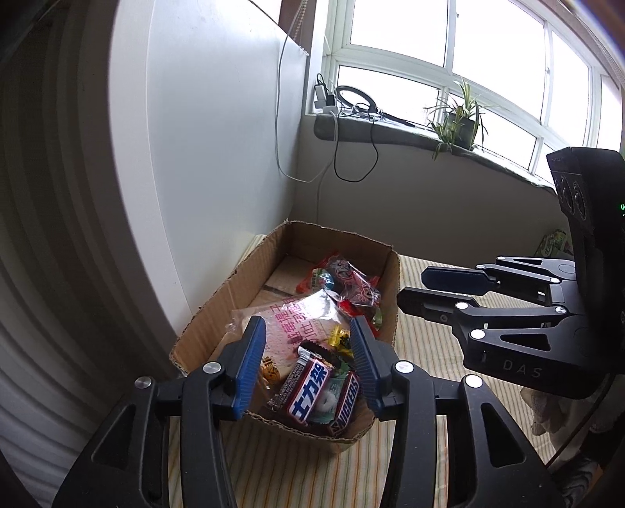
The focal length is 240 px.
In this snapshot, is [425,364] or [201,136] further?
[425,364]

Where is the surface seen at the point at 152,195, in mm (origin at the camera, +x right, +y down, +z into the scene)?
(-111, -46, 142)

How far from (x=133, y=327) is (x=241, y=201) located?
0.233 meters

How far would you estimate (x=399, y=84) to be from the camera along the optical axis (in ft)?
3.482

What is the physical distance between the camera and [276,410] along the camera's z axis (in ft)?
0.495

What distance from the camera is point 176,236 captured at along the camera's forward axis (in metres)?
0.194

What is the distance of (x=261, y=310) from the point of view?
226 mm

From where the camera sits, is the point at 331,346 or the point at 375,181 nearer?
the point at 331,346

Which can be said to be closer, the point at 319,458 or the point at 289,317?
the point at 319,458

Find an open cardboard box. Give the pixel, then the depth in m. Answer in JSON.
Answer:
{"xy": [213, 309], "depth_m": 0.220}

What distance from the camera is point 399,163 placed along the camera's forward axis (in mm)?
657

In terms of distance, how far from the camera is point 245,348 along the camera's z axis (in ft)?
0.292

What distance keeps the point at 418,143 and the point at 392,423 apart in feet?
2.329

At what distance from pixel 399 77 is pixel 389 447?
5.202ft

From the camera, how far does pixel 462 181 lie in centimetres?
63.9

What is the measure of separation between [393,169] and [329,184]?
20.8cm

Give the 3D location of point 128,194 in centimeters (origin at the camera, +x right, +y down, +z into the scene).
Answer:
(-11.2, -4.1, 11.6)

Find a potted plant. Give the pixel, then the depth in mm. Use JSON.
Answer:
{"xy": [457, 121], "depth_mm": 542}

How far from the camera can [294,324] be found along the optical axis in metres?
0.221

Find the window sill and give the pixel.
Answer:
(391, 133)
